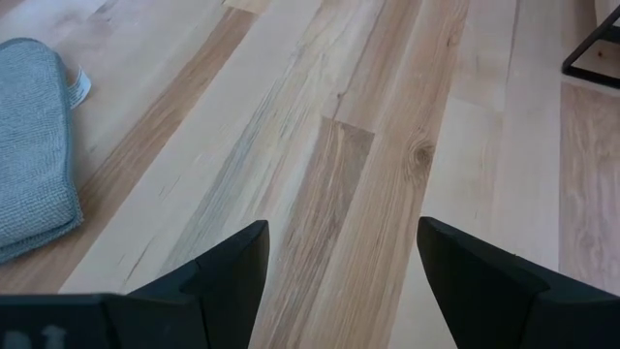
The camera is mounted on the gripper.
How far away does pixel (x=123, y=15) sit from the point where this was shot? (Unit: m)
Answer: 0.271
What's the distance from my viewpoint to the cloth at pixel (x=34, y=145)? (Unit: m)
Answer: 0.192
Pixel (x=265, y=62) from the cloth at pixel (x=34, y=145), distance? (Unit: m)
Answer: 0.165
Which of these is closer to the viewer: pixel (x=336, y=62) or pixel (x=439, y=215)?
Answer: pixel (x=439, y=215)
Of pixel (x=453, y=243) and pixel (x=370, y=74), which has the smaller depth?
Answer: pixel (x=453, y=243)
